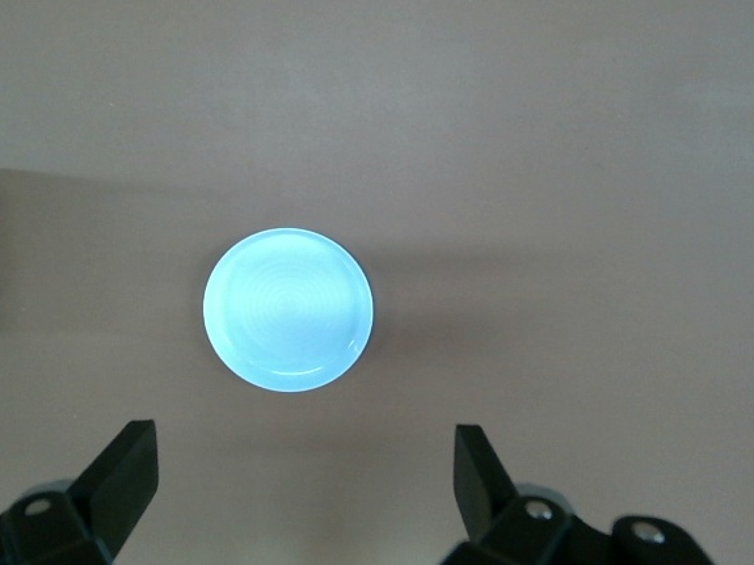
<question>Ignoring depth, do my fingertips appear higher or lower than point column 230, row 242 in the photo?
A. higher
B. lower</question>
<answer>B</answer>
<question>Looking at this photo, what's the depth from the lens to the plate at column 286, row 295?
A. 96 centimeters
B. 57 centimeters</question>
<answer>B</answer>
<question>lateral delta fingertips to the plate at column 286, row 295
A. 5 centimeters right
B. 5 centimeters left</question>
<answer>B</answer>
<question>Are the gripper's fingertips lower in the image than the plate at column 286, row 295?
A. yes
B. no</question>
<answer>A</answer>
